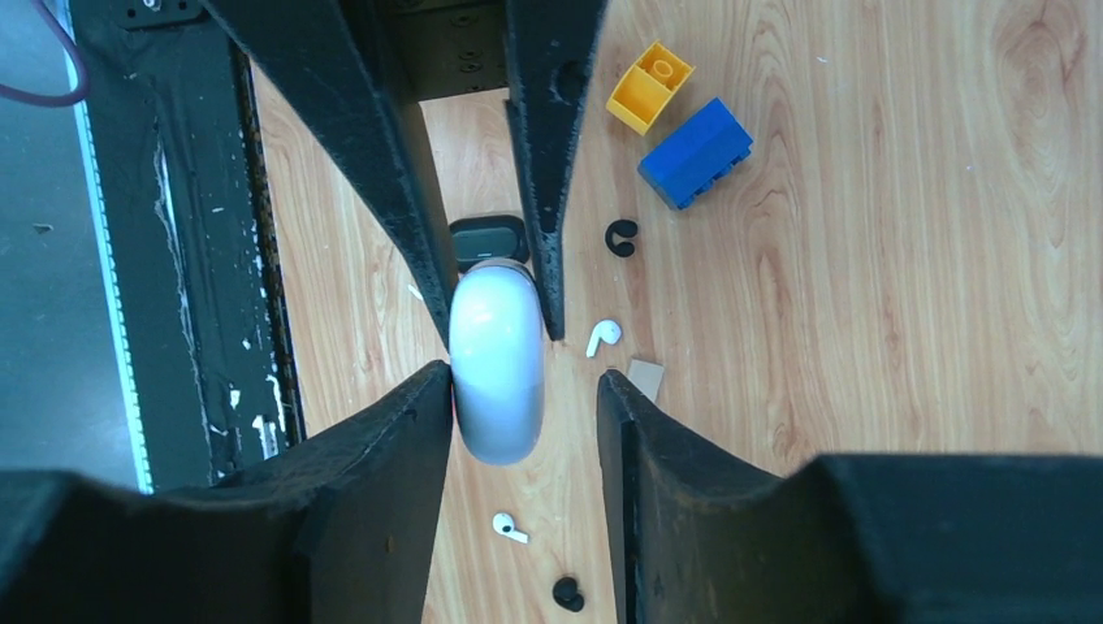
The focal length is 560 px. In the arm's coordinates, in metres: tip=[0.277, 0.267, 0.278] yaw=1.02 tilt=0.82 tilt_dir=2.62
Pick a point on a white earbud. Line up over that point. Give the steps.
White earbud: pixel (606, 330)
Where the gripper would land: (523, 376)
Error right in the image ≈ 0.039 m
Error up in the image ≈ -0.014 m, after correcting for the viewing angle (in raw pixels, the point is above the landing spot)
Image right, in the arm's axes = (cos(yaw), sin(yaw)) = (cos(1.02), sin(1.02)) = (0.523, 0.852)
Image up, in the arm's axes = (-sin(yaw), cos(yaw)) = (-0.852, 0.523)
Move = error right × image right + error up × image up = 0.039 × (0.523, 0.852) + (-0.014) × (-0.852, 0.523) = (0.032, 0.026) m
Goal = tip + move = (0.277, 0.267) + (0.032, 0.026) = (0.309, 0.293) m
Distance to move = √(0.032² + 0.026²) = 0.041 m
Already lined up (within 0.02 m)? 0.041 ≥ 0.02, so no
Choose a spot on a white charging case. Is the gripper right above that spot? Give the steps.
White charging case: pixel (496, 321)
Where the gripper would land: (523, 376)
Error right in the image ≈ -0.006 m
Error up in the image ≈ 0.015 m
Image right, in the arm's axes = (cos(yaw), sin(yaw)) = (cos(1.02), sin(1.02)) = (0.523, 0.852)
Image up, in the arm's axes = (-sin(yaw), cos(yaw)) = (-0.852, 0.523)
Move = error right × image right + error up × image up = -0.006 × (0.523, 0.852) + 0.015 × (-0.852, 0.523) = (-0.016, 0.003) m
Goal = tip + move = (0.277, 0.267) + (-0.016, 0.003) = (0.261, 0.270) m
Distance to move = √((-0.016)² + 0.003²) = 0.016 m
Lined up (within 0.02 m)? 0.016 < 0.02, so yes
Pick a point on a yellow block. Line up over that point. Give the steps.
Yellow block: pixel (656, 74)
Where the gripper would land: (523, 376)
Error right in the image ≈ 0.068 m
Error up in the image ≈ 0.153 m
Image right, in the arm's axes = (cos(yaw), sin(yaw)) = (cos(1.02), sin(1.02)) = (0.523, 0.852)
Image up, in the arm's axes = (-sin(yaw), cos(yaw)) = (-0.852, 0.523)
Move = error right × image right + error up × image up = 0.068 × (0.523, 0.852) + 0.153 × (-0.852, 0.523) = (-0.095, 0.138) m
Goal = tip + move = (0.277, 0.267) + (-0.095, 0.138) = (0.182, 0.405) m
Distance to move = √((-0.095)² + 0.138²) = 0.168 m
Already lined up (within 0.02 m)? 0.168 ≥ 0.02, so no
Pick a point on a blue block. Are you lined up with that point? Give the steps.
Blue block: pixel (699, 155)
Where the gripper would land: (523, 376)
Error right in the image ≈ 0.097 m
Error up in the image ≈ 0.104 m
Image right, in the arm's axes = (cos(yaw), sin(yaw)) = (cos(1.02), sin(1.02)) = (0.523, 0.852)
Image up, in the arm's axes = (-sin(yaw), cos(yaw)) = (-0.852, 0.523)
Move = error right × image right + error up × image up = 0.097 × (0.523, 0.852) + 0.104 × (-0.852, 0.523) = (-0.038, 0.137) m
Goal = tip + move = (0.277, 0.267) + (-0.038, 0.137) = (0.239, 0.404) m
Distance to move = √((-0.038)² + 0.137²) = 0.142 m
Lined up (within 0.02 m)? 0.142 ≥ 0.02, so no
